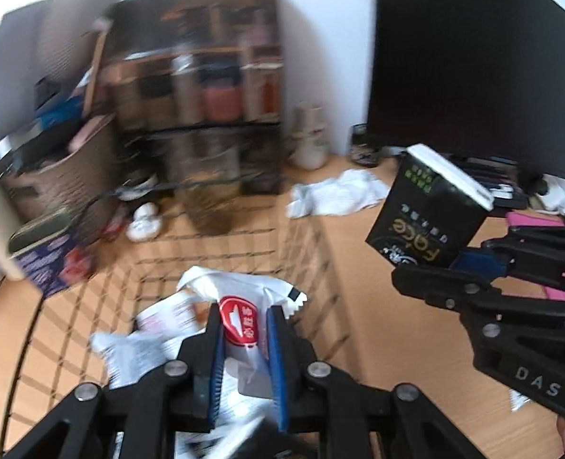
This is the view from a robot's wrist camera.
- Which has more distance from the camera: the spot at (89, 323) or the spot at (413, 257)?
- the spot at (89, 323)
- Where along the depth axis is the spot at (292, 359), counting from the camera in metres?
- 0.083 m
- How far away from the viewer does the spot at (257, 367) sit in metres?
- 0.101 m
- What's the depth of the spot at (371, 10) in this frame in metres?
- 0.373 m
